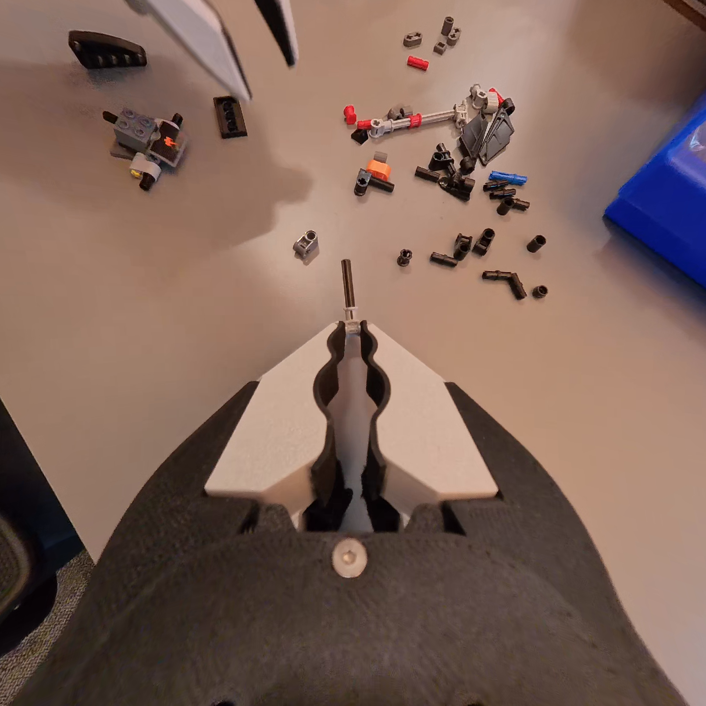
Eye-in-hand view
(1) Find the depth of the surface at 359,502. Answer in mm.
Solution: Depth: 142 mm.
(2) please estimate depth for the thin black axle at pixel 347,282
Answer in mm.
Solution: I'd say 148 mm.
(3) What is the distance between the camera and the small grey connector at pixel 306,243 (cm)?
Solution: Roughly 17.1 cm from the viewpoint.
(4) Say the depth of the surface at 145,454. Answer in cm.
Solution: I'd say 14.0 cm.
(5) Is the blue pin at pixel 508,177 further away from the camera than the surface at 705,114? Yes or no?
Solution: yes
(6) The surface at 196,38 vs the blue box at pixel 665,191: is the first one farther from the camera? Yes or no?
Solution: no
